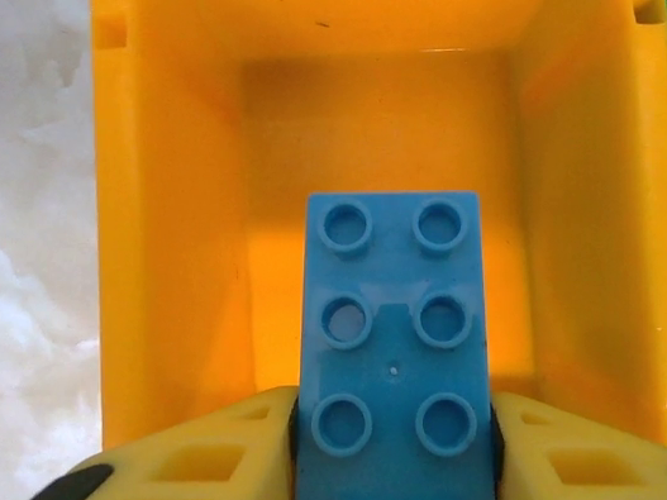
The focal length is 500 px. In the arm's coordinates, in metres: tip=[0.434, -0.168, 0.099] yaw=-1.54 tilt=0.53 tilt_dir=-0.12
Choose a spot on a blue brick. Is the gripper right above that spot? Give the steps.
Blue brick: pixel (395, 358)
Spot straight below the gripper: (397, 416)
Offset right in the image ≈ -0.002 m
Offset up in the image ≈ 0.013 m
Image right, in the arm's axes = (cos(yaw), sin(yaw)) = (cos(-1.54), sin(-1.54)) = (0.031, -1.000)
Image up, in the arm's axes = (-sin(yaw), cos(yaw)) = (1.000, 0.031)
Move = offset right · image right + offset up · image up = -0.002 · (0.031, -1.000) + 0.013 · (1.000, 0.031) = (0.013, 0.002) m
Goal = tip + move = (0.434, -0.168) + (0.013, 0.002) = (0.447, -0.166) m
Length of the move = √(0.013² + 0.002²) = 0.013 m
Lined up (within 0.02 m)? 0.013 < 0.02, so yes
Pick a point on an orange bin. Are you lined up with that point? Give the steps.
Orange bin: pixel (161, 243)
Spot straight below the gripper: (397, 416)
Offset right in the image ≈ -0.051 m
Offset up in the image ≈ 0.034 m
Image right, in the arm's axes = (cos(yaw), sin(yaw)) = (cos(-1.54), sin(-1.54)) = (0.031, -1.000)
Image up, in the arm's axes = (-sin(yaw), cos(yaw)) = (1.000, 0.031)
Move = offset right · image right + offset up · image up = -0.051 · (0.031, -1.000) + 0.034 · (1.000, 0.031) = (0.032, 0.052) m
Goal = tip + move = (0.434, -0.168) + (0.032, 0.052) = (0.466, -0.116) m
Length of the move = √(0.032² + 0.052²) = 0.061 m
Lined up (within 0.02 m)? 0.061 ≥ 0.02, so no
